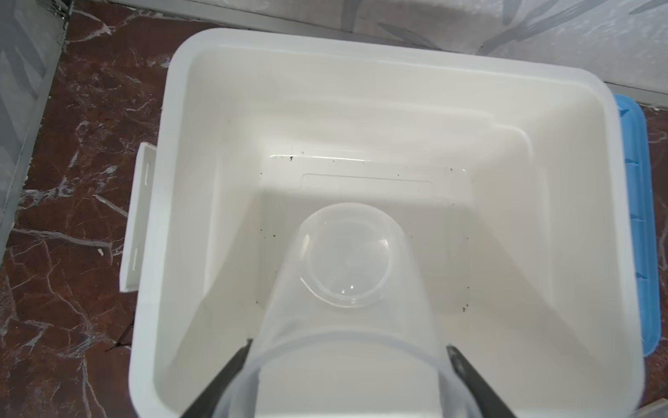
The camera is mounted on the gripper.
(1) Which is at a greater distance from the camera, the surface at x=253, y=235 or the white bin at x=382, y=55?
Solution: It would be the surface at x=253, y=235.
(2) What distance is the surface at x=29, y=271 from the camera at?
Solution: Depth: 33.1 cm.
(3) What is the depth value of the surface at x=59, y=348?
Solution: About 32.3 cm.
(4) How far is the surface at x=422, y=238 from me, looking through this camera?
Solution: That's 35.2 cm.
